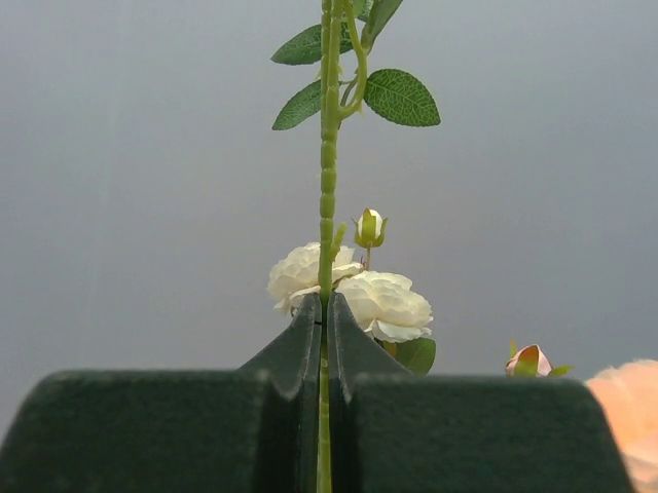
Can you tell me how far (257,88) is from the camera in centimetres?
54.8

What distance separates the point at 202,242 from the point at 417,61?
37.5 cm

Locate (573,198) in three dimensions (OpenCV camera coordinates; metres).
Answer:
(0.291, -0.062, 0.477)

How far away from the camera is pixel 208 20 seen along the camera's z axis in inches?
21.92

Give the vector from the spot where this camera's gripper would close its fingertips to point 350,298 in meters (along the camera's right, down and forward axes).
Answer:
(0.015, 0.012, 0.115)

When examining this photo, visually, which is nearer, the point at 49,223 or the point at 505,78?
the point at 505,78

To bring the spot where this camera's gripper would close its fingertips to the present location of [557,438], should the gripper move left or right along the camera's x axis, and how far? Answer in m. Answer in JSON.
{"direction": "right", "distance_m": 0.019}

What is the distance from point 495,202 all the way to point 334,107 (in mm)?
406

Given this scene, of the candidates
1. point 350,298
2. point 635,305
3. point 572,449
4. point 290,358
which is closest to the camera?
point 572,449

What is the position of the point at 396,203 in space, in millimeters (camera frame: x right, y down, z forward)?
(85, -60, 516)

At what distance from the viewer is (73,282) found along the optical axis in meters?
0.60

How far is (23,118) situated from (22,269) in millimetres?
234

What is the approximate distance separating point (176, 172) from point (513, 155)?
450mm

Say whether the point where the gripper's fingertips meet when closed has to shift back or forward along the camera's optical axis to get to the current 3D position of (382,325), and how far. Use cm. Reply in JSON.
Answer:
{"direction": "forward", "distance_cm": 10.6}

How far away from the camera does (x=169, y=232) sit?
57.5 cm

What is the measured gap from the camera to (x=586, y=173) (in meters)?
0.47

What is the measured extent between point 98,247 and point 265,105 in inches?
12.81

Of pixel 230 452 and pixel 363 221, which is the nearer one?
pixel 230 452

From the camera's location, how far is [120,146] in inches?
23.11

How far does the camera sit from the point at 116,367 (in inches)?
23.23

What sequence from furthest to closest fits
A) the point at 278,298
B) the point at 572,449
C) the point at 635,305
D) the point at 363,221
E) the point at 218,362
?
the point at 218,362
the point at 635,305
the point at 363,221
the point at 278,298
the point at 572,449

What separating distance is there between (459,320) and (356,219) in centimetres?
18.2

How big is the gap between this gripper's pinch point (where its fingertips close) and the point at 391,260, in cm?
37.8

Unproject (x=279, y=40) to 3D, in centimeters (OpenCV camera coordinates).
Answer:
(-6.8, -28.4, 54.0)

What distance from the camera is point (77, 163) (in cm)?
60.1

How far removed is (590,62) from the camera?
47.2cm

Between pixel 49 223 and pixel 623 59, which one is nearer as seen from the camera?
pixel 623 59
